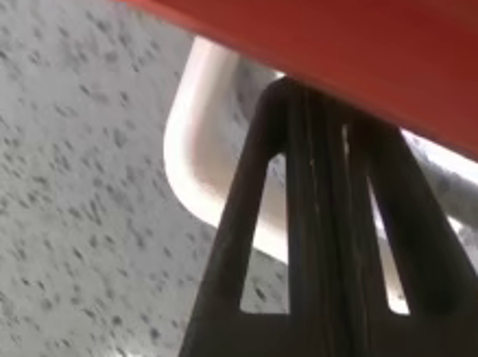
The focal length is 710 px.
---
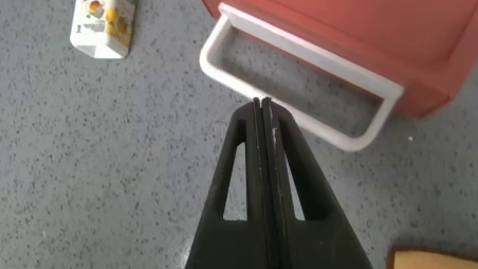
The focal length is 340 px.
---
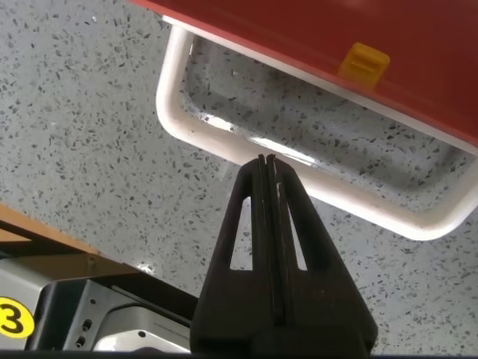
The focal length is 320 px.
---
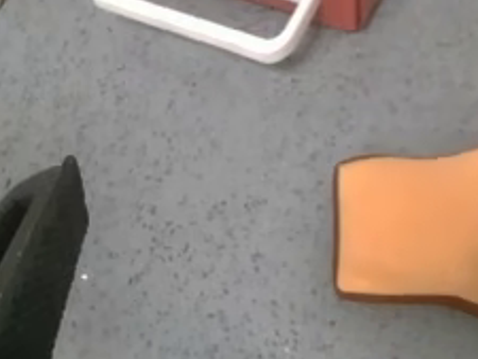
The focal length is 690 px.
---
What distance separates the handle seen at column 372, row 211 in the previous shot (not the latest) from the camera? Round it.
Close to 15 centimetres.
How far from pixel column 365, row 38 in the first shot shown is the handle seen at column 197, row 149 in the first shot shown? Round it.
Just about 6 centimetres.
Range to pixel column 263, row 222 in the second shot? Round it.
The depth is 8 centimetres.
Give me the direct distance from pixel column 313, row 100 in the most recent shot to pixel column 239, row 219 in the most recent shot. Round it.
Around 9 centimetres, point to point.
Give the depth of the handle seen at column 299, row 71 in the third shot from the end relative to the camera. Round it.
I'd say 30 centimetres.
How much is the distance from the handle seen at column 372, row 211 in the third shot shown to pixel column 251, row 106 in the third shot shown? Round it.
Around 8 centimetres, point to point.
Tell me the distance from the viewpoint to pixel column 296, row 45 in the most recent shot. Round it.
46 centimetres or so.
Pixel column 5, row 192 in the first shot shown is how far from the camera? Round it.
Maybe 21 centimetres.
